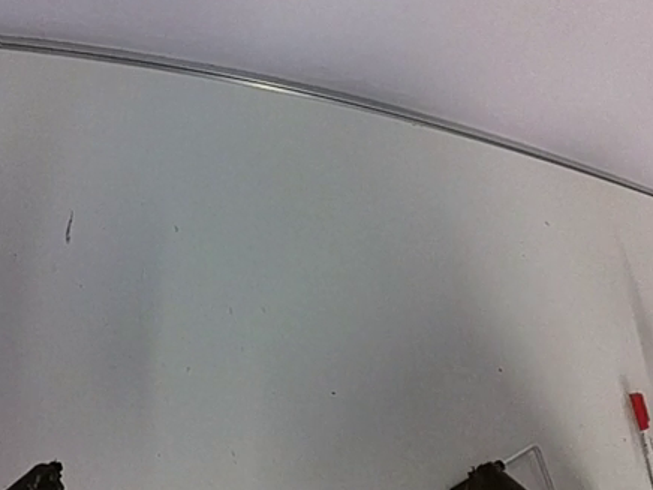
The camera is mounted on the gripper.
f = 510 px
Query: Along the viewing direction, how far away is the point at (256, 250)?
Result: That's 0.398 m.
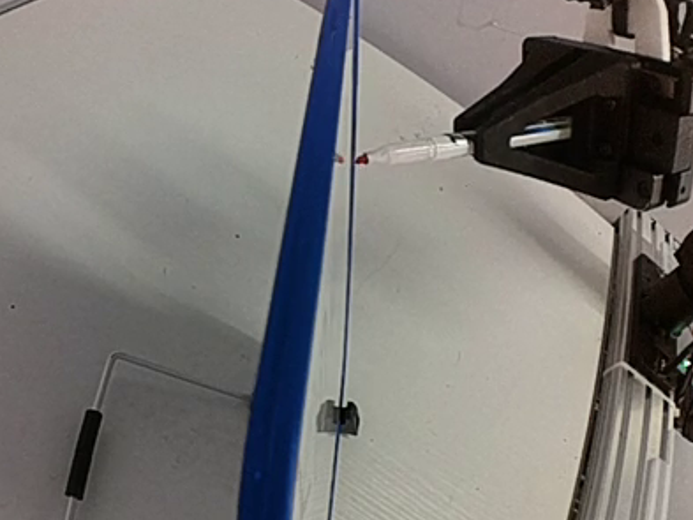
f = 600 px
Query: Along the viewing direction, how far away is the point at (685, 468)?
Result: That's 0.541 m.
